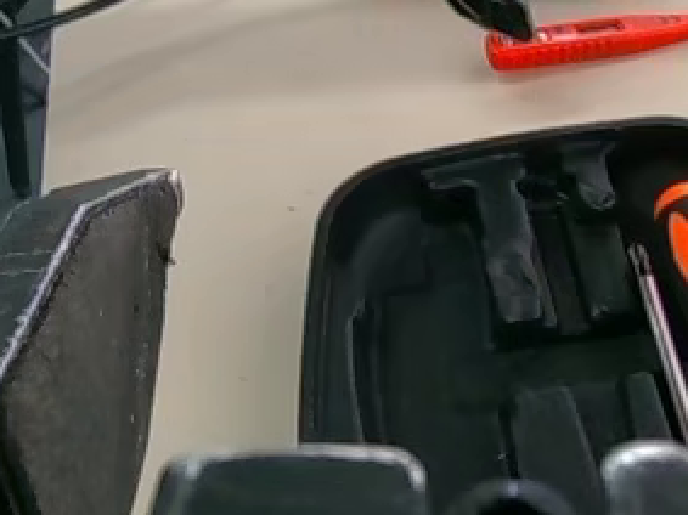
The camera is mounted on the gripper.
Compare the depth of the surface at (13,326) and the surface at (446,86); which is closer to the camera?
surface at (13,326)

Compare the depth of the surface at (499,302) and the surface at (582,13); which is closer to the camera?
surface at (499,302)

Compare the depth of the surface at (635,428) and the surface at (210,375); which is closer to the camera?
surface at (635,428)

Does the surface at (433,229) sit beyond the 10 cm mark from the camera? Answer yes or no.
yes

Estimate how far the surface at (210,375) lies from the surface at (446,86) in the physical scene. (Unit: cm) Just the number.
15.1

